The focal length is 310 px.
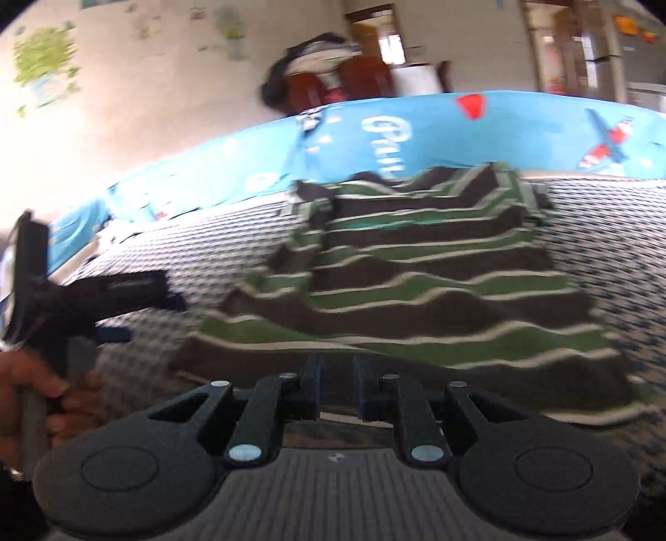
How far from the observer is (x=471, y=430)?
6.5cm

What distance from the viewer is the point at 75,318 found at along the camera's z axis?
179 mm

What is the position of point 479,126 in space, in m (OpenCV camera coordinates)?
(0.284, -0.320, 0.504)

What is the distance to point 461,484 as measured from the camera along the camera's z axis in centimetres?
4.7

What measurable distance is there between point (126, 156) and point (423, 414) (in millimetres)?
1593

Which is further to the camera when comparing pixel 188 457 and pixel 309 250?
pixel 309 250

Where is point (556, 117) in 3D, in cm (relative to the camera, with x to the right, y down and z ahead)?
(45.1, -34.9, 43.9)

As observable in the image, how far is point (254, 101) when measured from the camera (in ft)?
5.824

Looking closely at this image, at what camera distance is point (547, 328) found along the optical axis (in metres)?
0.219

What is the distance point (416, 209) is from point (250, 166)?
43.1 cm

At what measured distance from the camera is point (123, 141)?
108.6 centimetres

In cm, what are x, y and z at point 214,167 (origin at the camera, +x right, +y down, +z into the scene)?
(-30.8, -30.8, 70.7)

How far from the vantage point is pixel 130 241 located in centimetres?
74.5

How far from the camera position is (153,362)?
30.6 centimetres

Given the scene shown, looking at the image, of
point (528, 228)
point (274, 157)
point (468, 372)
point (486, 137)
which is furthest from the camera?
point (274, 157)

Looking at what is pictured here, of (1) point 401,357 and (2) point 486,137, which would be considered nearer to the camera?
(1) point 401,357

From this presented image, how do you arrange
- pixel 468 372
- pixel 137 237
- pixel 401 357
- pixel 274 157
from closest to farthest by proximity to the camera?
1. pixel 468 372
2. pixel 401 357
3. pixel 274 157
4. pixel 137 237

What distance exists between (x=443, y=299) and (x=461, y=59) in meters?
4.421

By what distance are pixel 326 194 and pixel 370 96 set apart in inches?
62.34

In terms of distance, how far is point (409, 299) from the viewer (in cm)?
29.4

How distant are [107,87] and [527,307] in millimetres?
1703

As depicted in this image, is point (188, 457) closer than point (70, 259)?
Yes

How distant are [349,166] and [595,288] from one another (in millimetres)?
511
